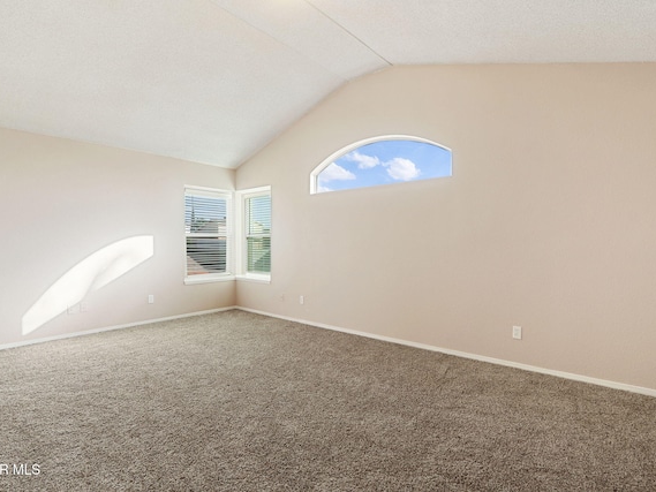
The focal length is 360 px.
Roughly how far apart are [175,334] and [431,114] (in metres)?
3.77

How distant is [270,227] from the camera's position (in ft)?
17.7

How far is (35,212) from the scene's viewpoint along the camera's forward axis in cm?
390

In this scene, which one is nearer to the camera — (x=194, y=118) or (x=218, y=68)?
(x=218, y=68)

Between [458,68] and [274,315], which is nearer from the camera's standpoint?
[458,68]

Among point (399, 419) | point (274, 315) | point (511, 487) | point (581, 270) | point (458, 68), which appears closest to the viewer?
point (511, 487)

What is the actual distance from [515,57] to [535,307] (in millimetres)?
2098

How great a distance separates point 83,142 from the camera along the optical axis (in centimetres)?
425

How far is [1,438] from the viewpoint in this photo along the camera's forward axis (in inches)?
80.2

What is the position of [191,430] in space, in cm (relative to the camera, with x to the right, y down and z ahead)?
(-80, 109, 213)

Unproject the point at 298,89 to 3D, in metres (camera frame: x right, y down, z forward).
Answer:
(-0.35, -1.84, 4.24)

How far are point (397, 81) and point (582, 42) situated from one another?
72.0 inches

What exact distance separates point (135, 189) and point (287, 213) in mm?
1980

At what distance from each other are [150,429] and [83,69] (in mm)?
3063

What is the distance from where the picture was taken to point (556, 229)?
2980mm

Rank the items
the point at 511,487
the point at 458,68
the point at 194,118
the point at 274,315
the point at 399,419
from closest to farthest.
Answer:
the point at 511,487
the point at 399,419
the point at 458,68
the point at 194,118
the point at 274,315

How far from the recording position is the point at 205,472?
5.73 feet

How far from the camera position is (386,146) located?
4.15 metres

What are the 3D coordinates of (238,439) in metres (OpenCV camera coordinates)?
(-0.51, 1.09, 2.04)

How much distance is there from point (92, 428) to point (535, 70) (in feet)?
13.7

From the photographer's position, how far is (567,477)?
1718mm

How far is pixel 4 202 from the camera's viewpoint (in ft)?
12.1

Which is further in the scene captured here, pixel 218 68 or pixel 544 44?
pixel 218 68
